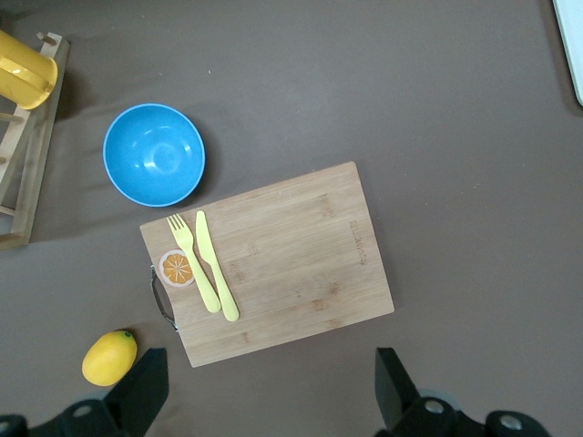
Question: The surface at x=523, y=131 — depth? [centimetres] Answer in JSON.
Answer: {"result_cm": 51.5}

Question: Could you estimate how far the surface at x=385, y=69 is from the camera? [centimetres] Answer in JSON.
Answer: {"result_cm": 50.2}

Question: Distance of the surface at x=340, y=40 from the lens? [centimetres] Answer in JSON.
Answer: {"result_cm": 49.6}

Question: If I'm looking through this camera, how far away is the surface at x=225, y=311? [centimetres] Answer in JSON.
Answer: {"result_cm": 52.9}

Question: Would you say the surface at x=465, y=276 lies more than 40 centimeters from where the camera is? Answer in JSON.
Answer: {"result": true}

